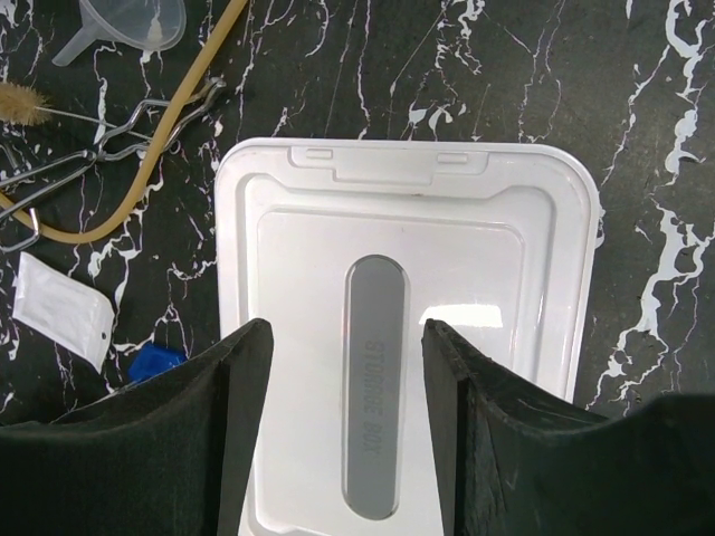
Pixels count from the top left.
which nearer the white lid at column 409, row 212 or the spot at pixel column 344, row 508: the white lid at column 409, row 212
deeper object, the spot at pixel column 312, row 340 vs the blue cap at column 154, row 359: the blue cap at column 154, row 359
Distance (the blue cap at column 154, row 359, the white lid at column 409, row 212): 21.9 centimeters
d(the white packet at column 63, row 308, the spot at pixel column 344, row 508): 25.7 centimeters
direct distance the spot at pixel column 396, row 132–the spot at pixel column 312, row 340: 13.0 centimeters
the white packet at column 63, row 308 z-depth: 37.3 centimeters
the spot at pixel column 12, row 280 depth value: 39.2 centimeters
